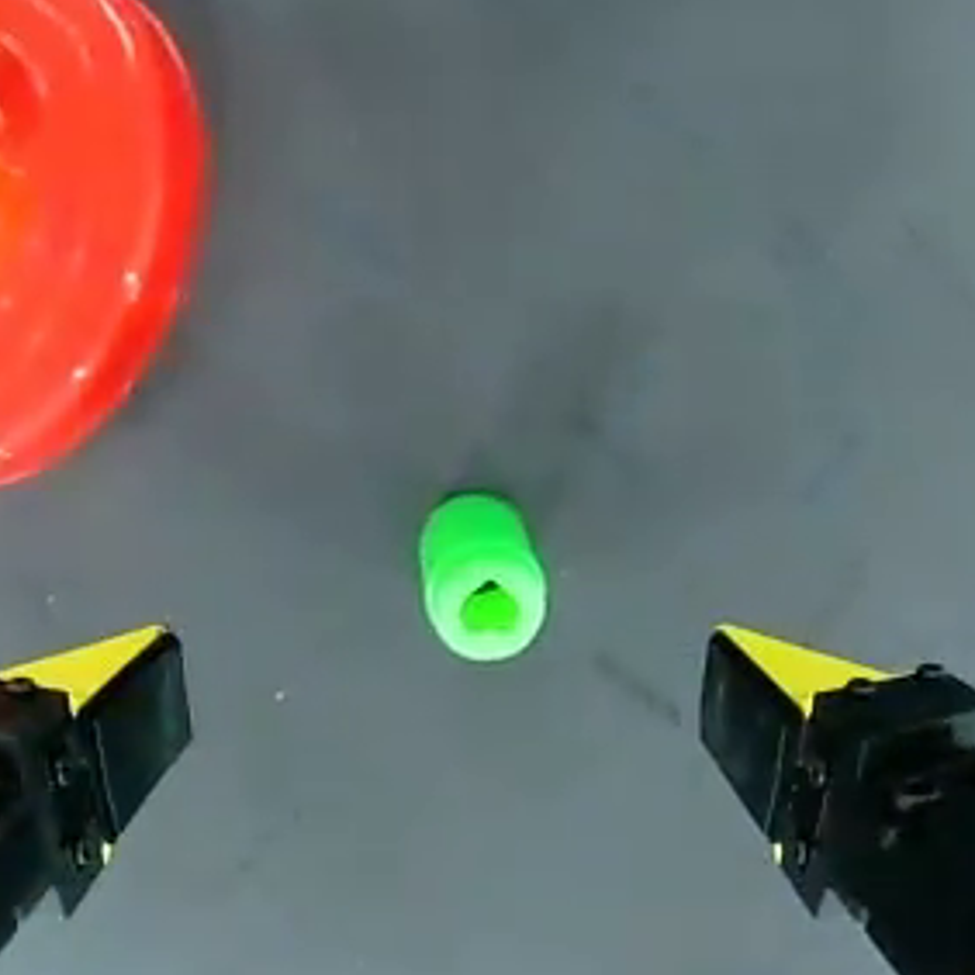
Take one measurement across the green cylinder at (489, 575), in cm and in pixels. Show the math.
Real span ~ 2.4 cm
Endpoints: (423, 586), (539, 567)
Span in pixels = sqrt((539 - 423)**2 + (586 - 567)**2) = 118 px
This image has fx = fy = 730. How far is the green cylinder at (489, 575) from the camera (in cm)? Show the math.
Depth = focal length * real span / span in pixels = 730 * 2.4 / 118 = 14.8 cm
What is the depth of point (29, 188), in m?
0.16
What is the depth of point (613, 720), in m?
0.20
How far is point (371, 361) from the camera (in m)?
0.19
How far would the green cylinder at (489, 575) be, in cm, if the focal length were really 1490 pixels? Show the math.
Depth = focal length * real span / span in pixels = 1490 * 2.4 / 118 = 30.3 cm
